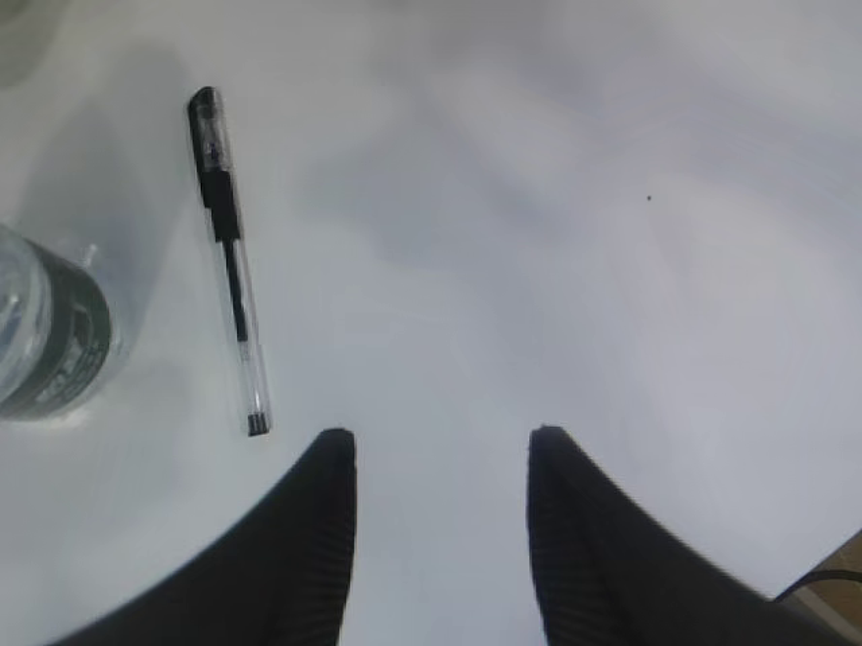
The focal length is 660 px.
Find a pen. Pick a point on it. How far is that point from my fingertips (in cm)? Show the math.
Where the fingertips would meet: at (443, 475), depth ≈ 12.0 cm
Pen: at (210, 148), depth ≈ 28.6 cm
Forward = object depth − fingertip depth = 28.6 − 12.0 = 16.6 cm
Right of the fingertips ≈ -9.7 cm
Down from the fingertips ≈ -9.7 cm
Straight-line distance = √(forward² + right² + down²) = √(16.6² + (-9.7)² + (-9.7)²) = 21.5 cm
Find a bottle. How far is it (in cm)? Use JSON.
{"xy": [58, 330], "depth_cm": 20.2}
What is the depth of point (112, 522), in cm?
26.3
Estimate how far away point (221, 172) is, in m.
0.285
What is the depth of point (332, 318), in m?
0.289
